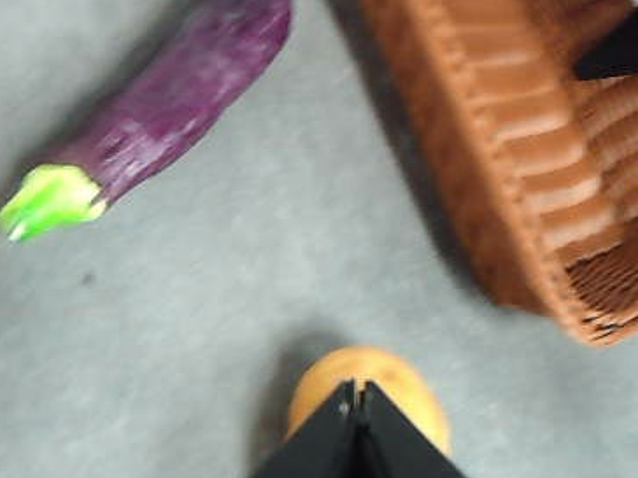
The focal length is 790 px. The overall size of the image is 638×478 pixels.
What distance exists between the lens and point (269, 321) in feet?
1.061

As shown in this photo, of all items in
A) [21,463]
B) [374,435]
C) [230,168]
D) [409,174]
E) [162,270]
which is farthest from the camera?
[409,174]

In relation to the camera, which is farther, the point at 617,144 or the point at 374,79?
the point at 617,144

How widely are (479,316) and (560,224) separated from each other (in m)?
0.086

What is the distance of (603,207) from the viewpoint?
0.466m

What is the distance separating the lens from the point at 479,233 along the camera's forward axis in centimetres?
38.6

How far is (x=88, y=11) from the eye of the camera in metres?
0.328

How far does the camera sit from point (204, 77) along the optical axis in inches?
12.09

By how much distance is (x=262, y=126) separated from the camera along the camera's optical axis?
1.173ft

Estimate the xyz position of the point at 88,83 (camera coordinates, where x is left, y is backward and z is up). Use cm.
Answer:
(8.9, -31.6, 6.1)

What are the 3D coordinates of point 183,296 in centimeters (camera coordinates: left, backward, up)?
(5.2, -30.6, -2.2)

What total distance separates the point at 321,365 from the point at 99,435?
8.2 centimetres

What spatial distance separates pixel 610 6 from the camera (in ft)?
1.486

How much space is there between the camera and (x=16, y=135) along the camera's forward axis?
29.2cm

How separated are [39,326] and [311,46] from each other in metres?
0.196

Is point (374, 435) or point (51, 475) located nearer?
point (374, 435)

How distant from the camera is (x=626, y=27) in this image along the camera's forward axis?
1.401 feet

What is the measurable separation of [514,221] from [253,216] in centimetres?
11.4

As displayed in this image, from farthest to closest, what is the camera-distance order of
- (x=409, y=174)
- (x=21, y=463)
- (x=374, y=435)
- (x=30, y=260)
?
(x=409, y=174) → (x=30, y=260) → (x=21, y=463) → (x=374, y=435)

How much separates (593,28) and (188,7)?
0.244 m

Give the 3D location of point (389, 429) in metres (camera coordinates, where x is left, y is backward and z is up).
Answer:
(-0.010, -0.110, -0.027)

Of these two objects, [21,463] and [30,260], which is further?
[30,260]

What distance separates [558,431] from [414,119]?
0.578 feet
